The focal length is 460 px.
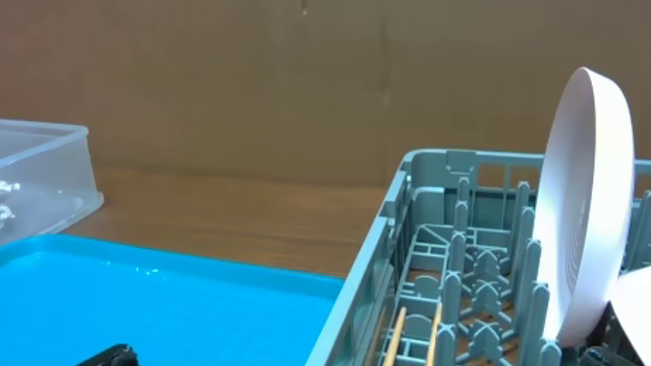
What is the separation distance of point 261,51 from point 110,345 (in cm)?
41.1

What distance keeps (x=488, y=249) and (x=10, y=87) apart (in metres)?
0.825

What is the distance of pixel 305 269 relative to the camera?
18.32 inches

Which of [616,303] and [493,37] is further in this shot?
[493,37]

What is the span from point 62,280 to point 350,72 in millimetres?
403

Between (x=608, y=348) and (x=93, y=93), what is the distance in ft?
2.550

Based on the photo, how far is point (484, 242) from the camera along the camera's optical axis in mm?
465

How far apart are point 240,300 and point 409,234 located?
0.581 ft

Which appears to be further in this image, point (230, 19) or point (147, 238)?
point (230, 19)

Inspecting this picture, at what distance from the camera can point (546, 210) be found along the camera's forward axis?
13.67 inches

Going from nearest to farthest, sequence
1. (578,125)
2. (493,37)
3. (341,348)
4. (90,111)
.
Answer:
(341,348) → (578,125) → (493,37) → (90,111)

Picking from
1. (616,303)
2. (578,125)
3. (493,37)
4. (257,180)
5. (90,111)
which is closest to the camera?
(616,303)

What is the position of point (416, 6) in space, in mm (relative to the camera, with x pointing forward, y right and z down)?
(544, 109, -209)

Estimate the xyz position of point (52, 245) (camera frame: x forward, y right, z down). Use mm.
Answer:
(523, -301, 70)

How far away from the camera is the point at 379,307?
313mm

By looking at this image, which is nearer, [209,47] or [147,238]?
[147,238]

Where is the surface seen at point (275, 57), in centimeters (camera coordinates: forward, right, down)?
(62.8, -6.6, -16.9)

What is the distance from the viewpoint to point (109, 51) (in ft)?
2.352

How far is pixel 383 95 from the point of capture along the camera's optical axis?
0.596 m

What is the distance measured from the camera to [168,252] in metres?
0.479

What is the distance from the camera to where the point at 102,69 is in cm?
73.4

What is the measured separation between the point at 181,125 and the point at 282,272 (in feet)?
1.253

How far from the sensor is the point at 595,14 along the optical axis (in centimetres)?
48.5
